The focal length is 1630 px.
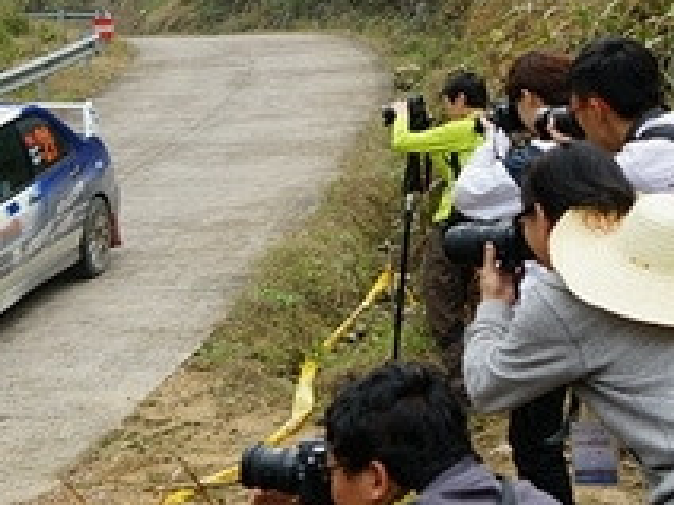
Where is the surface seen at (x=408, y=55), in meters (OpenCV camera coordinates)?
(1.05, -2.91, 24.23)

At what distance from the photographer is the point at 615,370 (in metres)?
3.72

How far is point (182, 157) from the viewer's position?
16854 mm

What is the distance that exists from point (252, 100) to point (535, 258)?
16.6 m

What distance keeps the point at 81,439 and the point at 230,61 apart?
1721 centimetres

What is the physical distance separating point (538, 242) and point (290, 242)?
8.21 m

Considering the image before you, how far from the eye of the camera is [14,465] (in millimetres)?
8115

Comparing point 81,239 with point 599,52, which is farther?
point 81,239

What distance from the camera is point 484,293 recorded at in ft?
14.3

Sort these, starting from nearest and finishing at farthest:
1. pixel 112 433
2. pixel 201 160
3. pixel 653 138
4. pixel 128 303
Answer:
pixel 653 138
pixel 112 433
pixel 128 303
pixel 201 160

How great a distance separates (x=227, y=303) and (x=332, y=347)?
1262 mm

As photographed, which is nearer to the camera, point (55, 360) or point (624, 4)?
point (55, 360)

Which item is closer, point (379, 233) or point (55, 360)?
point (55, 360)

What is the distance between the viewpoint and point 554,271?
379 cm

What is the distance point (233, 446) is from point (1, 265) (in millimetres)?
2966

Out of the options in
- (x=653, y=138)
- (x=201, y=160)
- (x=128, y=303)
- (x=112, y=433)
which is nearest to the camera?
(x=653, y=138)

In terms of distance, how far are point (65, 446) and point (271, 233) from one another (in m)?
4.70

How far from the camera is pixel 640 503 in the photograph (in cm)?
683

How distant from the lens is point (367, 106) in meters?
19.5

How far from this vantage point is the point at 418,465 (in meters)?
3.20

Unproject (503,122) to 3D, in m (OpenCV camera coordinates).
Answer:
(0.66, -0.52, 6.53)

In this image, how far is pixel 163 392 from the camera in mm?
9160

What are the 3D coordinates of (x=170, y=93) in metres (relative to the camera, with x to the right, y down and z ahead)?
(-2.22, -2.11, 21.63)
